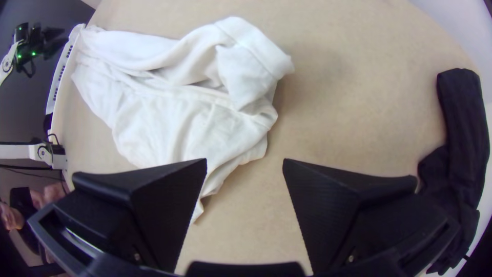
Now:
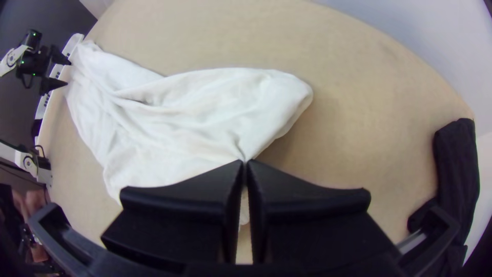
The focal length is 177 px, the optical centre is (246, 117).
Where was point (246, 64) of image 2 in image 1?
[243, 15]
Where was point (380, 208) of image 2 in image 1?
[387, 148]
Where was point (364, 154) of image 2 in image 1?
[364, 89]
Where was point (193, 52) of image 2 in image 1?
[193, 12]
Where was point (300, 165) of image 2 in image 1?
[300, 100]
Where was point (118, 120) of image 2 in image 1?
[127, 83]
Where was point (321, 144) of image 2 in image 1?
[319, 79]
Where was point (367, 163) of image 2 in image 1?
[369, 99]
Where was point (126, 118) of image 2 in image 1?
[134, 79]
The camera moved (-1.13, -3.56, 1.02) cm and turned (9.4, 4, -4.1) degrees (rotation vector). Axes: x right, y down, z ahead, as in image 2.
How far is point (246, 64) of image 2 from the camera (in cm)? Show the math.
Same point in image 1: (243, 15)
Lens distortion: too large to triangulate
Estimated depth ≈ 22.1 cm
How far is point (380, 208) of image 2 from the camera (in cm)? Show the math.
Same point in image 1: (387, 148)
Lens distortion: too large to triangulate
Estimated depth ≈ 13.9 cm
